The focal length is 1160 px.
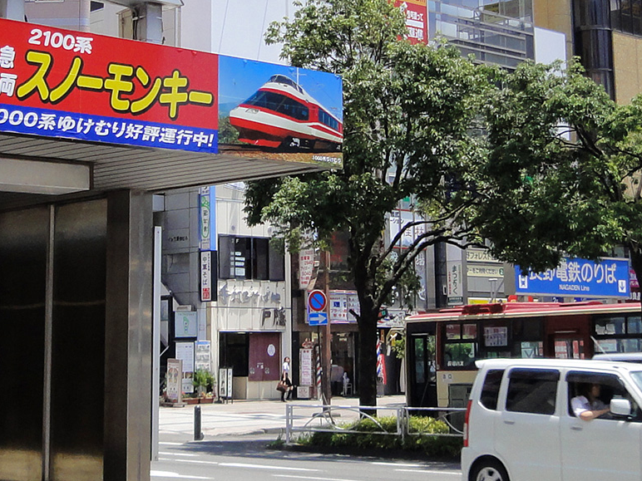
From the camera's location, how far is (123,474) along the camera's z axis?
781 centimetres

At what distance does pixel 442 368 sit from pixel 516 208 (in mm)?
5708

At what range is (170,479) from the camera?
62.4 ft

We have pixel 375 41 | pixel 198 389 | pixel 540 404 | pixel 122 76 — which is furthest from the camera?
pixel 198 389

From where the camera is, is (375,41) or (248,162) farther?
(375,41)

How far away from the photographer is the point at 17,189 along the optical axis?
7.42m

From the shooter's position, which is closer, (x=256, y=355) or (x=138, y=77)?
(x=138, y=77)

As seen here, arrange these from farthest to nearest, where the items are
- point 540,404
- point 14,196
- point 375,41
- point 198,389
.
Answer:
point 198,389 > point 375,41 > point 540,404 > point 14,196

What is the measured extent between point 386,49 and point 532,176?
4.13 metres

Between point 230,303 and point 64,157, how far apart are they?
42444 mm

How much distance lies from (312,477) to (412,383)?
31.4 ft

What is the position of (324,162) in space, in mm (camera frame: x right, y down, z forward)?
(24, -488, 7271)

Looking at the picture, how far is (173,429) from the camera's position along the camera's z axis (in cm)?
3395

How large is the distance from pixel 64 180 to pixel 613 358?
8.96 m

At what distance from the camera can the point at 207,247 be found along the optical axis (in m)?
47.3

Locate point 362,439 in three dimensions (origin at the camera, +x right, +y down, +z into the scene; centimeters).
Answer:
(87, 423, 2455)

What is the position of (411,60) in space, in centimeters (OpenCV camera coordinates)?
(187, -374, 2413)

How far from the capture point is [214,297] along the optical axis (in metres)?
47.9

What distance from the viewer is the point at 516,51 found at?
61.7m

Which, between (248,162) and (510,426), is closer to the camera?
(248,162)

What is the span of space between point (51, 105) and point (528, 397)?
947 centimetres

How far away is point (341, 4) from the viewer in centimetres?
2487

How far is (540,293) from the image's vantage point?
31536 millimetres
